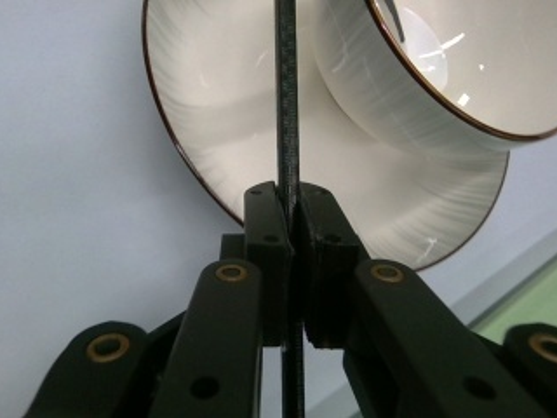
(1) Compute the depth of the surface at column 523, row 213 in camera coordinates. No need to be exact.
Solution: It's 24cm away.
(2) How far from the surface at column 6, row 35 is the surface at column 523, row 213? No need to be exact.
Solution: Straight line: 28cm.
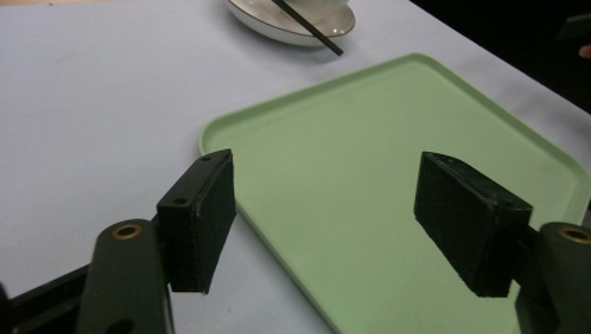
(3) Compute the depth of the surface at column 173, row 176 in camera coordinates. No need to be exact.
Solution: It's 22cm away.
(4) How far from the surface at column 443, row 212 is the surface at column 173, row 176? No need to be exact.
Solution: Straight line: 19cm.
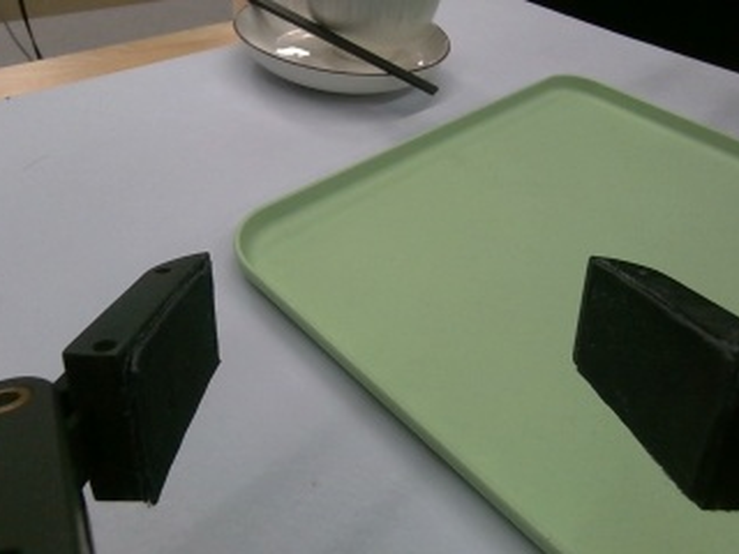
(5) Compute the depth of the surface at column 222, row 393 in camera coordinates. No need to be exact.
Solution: It's 20cm away.
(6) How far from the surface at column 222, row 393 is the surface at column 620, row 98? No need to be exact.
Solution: Straight line: 42cm.
